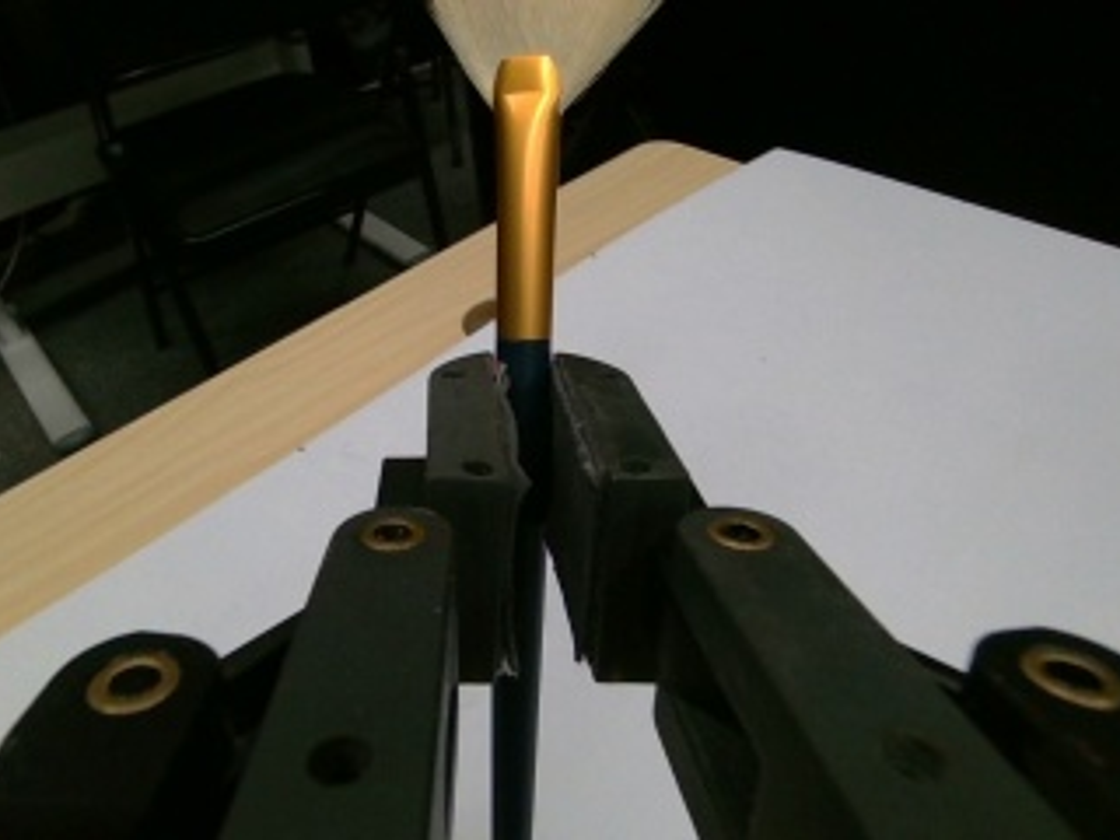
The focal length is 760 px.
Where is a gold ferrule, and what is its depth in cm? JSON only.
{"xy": [526, 85], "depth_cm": 9.3}
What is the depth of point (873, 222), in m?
0.442
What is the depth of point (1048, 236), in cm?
42.2
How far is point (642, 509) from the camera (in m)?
0.081
